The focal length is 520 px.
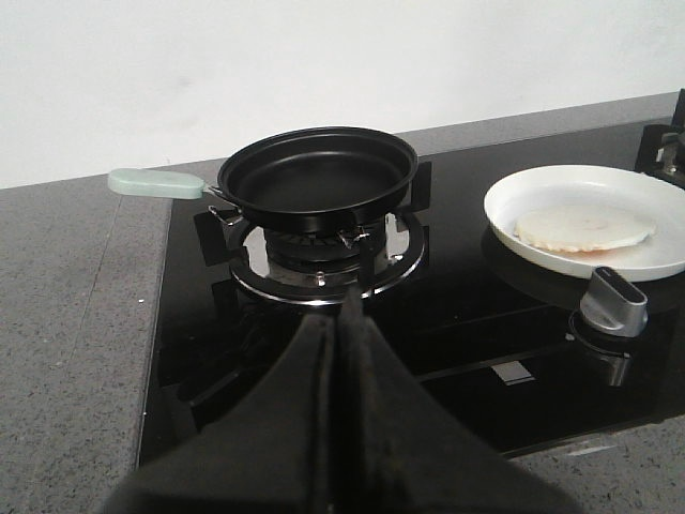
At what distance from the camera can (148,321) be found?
41.9 cm

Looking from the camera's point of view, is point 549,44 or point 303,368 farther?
point 549,44

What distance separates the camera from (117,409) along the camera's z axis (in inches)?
13.51

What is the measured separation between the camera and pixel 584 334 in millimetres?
367

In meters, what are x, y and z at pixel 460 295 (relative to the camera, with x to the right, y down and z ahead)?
(0.093, 0.049, 0.416)

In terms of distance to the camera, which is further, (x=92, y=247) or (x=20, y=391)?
(x=92, y=247)

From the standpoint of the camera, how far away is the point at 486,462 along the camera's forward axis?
6.4 centimetres

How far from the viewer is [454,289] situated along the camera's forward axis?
0.42m

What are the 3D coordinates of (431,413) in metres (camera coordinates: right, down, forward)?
(0.013, 0.027, 0.078)

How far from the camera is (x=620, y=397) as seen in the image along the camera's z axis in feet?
1.05

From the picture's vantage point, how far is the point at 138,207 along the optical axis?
1.955 feet

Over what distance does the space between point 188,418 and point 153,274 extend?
0.603ft

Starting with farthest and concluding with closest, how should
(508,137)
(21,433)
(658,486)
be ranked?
(508,137) > (21,433) > (658,486)

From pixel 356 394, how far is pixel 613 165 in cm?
60.8

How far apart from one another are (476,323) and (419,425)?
326 millimetres

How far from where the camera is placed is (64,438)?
326mm

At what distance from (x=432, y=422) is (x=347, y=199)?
0.37 meters

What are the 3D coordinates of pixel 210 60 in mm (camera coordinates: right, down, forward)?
(-161, -209, 639)

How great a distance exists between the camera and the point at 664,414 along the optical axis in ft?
1.01

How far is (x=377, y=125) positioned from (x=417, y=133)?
59 mm

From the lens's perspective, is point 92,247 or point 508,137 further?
point 508,137

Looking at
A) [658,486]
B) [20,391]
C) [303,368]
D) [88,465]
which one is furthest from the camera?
[20,391]

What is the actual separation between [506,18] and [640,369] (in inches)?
20.43
